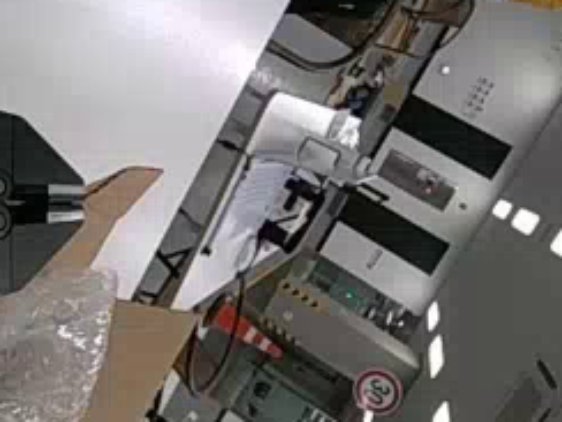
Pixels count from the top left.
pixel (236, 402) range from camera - 10.67 m
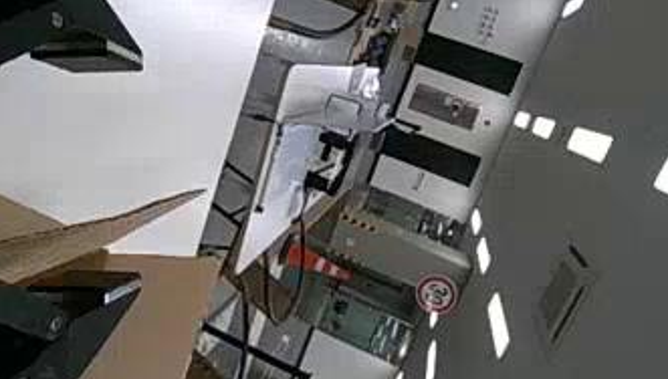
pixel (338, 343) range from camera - 10.73 m
